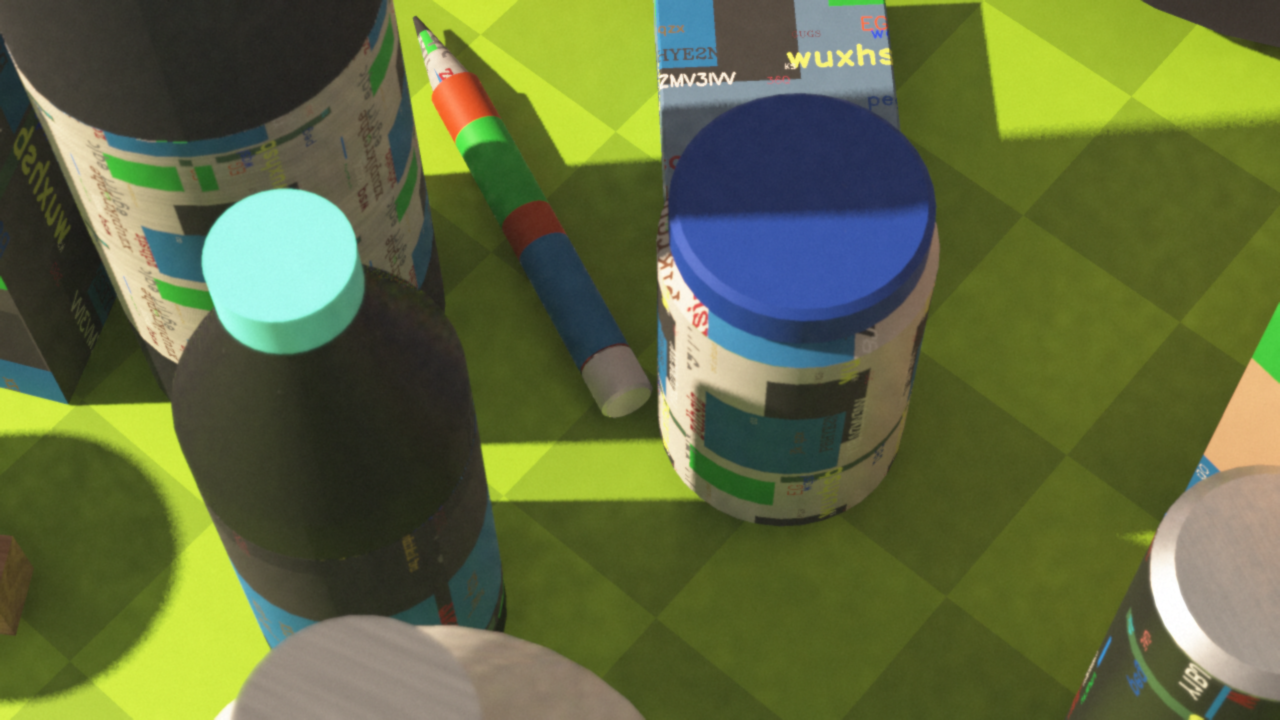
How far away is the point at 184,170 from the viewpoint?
495mm

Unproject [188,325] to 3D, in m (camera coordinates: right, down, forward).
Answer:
(-0.115, -0.009, 0.563)

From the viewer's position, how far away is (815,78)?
0.646m

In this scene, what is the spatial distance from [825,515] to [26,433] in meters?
0.226

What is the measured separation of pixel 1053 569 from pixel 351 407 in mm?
232

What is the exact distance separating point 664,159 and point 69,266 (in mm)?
169

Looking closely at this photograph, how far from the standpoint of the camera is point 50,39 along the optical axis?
46.0 centimetres

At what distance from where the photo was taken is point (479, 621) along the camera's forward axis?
1.840 ft

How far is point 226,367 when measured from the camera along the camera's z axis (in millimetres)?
453

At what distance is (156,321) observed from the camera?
57.1cm

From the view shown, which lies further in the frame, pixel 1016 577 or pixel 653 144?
pixel 653 144

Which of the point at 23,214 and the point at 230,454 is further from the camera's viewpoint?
the point at 23,214

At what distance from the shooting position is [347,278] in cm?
42.9

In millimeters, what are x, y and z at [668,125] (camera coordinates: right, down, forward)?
(8, -68, 639)

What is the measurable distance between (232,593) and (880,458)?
17.9cm

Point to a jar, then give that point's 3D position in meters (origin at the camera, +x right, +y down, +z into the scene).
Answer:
(792, 305), at (0.035, -0.012, 0.506)

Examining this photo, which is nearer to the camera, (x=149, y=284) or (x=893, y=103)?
(x=149, y=284)

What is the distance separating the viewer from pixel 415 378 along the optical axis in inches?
18.28

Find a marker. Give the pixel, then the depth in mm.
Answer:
(534, 232), 636 mm
